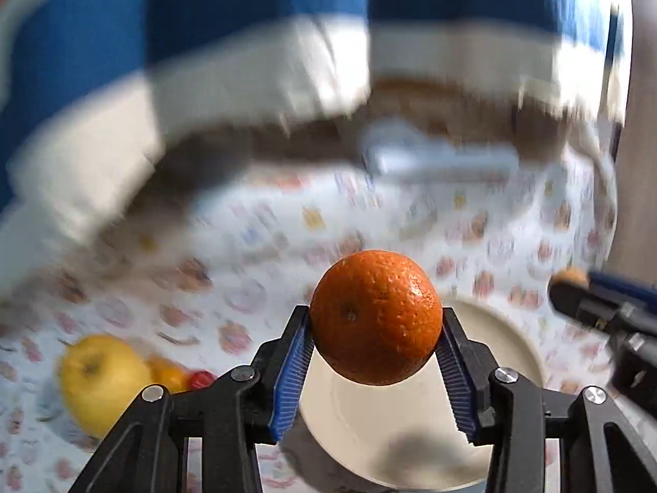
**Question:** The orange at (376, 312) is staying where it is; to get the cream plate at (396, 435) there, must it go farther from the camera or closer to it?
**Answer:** Closer

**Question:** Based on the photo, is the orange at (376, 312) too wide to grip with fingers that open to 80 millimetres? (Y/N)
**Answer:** N

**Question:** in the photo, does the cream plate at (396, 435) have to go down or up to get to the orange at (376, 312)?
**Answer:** Up

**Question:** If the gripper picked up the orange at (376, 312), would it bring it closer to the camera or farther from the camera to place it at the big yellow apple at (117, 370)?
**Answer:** Farther

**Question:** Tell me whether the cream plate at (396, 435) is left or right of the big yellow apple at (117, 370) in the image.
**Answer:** Right

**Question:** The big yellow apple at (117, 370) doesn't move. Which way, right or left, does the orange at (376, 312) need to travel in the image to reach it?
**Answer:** Left

